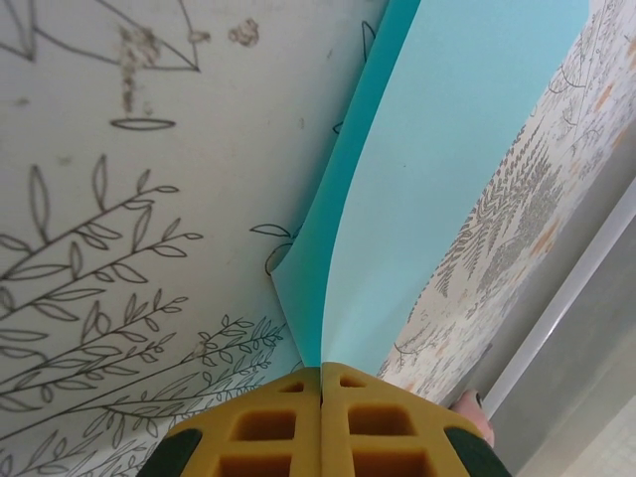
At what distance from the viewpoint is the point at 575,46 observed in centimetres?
15.6

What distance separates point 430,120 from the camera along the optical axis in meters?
0.095

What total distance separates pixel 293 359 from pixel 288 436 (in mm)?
42

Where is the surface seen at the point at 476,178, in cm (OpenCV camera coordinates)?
(5.9, -2.2, 14.1)

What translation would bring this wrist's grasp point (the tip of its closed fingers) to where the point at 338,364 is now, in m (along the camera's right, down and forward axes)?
(0.004, -0.006, -0.003)

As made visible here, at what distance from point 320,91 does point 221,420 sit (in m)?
0.059

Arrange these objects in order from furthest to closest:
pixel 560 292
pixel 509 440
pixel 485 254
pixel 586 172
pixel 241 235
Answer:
1. pixel 509 440
2. pixel 560 292
3. pixel 586 172
4. pixel 485 254
5. pixel 241 235

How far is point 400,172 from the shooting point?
97 millimetres

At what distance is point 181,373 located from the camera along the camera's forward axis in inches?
3.12

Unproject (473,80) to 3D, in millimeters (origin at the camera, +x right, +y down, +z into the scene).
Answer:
(42, -41, 102)

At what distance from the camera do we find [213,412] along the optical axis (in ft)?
0.227

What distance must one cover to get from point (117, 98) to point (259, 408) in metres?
0.056

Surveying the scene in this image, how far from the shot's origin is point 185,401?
8.5 centimetres

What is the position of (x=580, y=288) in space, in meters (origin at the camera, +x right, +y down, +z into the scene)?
(0.425, 0.080, 0.617)

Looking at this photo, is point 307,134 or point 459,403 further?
point 459,403

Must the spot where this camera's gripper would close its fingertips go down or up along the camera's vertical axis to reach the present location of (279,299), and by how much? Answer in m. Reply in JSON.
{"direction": "up", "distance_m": 0.021}

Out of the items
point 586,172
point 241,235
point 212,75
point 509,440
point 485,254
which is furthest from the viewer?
point 509,440

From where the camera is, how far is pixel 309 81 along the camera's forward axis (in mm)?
64

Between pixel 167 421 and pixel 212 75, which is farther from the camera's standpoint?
pixel 167 421

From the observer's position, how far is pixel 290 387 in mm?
81

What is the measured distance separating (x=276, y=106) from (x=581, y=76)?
0.192m

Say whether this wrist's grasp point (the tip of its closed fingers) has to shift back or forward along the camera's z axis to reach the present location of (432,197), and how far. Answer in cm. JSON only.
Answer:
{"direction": "forward", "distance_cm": 2.6}

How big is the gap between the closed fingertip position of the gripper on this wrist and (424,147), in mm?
64

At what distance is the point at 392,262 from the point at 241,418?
6.8 cm

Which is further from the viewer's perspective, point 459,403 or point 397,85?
point 459,403

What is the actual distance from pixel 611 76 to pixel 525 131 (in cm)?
12.7

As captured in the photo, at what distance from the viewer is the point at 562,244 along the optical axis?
58.6 cm
